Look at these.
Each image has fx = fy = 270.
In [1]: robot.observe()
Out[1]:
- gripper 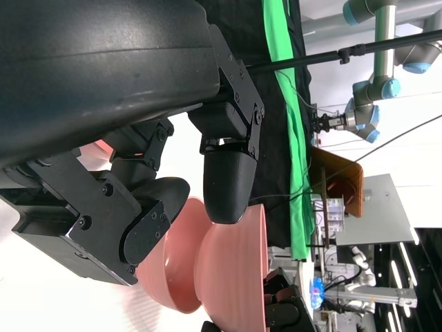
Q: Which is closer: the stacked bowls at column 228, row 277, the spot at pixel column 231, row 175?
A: spot at pixel column 231, row 175
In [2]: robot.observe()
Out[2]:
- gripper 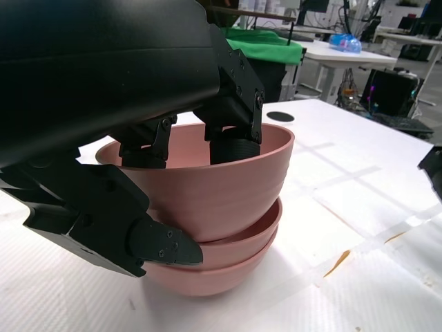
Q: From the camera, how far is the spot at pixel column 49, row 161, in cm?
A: 7.2
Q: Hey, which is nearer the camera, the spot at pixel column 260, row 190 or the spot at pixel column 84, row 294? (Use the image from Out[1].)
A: spot at pixel column 84, row 294
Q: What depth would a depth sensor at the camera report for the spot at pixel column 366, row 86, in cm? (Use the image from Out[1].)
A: 129.6
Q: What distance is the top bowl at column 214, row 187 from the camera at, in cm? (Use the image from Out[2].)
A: 12.5
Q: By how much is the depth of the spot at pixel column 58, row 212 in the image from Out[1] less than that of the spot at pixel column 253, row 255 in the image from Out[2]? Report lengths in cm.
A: 10.2
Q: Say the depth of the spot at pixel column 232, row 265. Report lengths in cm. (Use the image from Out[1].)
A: 20.0
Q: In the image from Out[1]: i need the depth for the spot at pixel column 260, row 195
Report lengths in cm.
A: 101.4
